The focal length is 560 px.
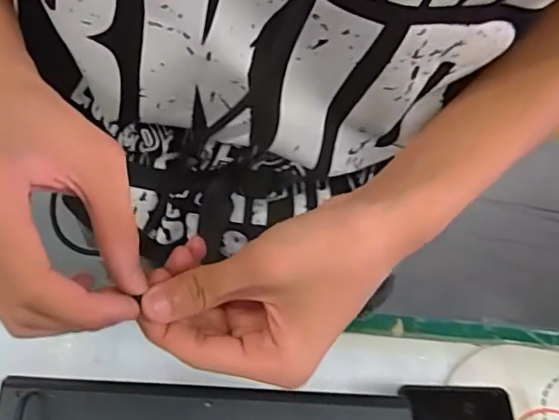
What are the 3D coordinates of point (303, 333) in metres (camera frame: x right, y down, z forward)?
(0.010, 0.057, 0.253)

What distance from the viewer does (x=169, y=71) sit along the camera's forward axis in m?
0.294

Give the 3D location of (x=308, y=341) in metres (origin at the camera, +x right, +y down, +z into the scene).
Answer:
(0.012, 0.060, 0.253)

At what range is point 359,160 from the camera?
369 mm

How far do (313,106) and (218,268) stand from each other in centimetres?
12.2

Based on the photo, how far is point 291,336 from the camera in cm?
25.2

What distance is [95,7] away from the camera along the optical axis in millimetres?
271

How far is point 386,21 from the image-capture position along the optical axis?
26.4 cm

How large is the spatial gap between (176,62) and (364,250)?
0.133m

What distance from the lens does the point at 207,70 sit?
29.2 centimetres

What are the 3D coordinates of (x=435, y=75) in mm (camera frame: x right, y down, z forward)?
(73, -64, 303)

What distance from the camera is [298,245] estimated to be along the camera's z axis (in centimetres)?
25.0

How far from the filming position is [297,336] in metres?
0.252

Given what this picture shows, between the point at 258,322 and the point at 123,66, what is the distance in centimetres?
15.2

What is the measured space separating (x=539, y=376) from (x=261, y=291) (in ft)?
1.958

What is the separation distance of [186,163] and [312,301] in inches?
6.94

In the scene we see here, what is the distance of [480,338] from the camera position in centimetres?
74.2
